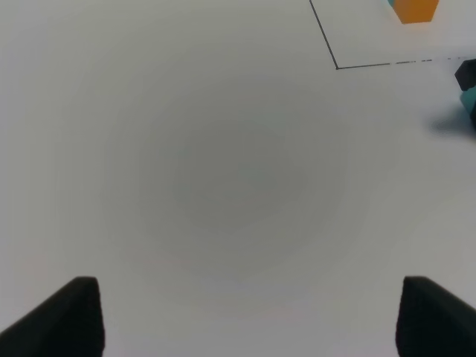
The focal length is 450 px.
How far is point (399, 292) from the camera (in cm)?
36.5
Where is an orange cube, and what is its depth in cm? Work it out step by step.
Position in the image: (412, 11)
Opposite edges: (396, 11), (434, 11)
Size in pixels = 434 - 396 = 38 px
Real size ≈ 4.8 cm
Depth = focal length * real size / size in pixels = 450 * 4.8 / 38 = 56.8 cm
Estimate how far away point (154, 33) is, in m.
0.569
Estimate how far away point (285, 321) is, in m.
0.349
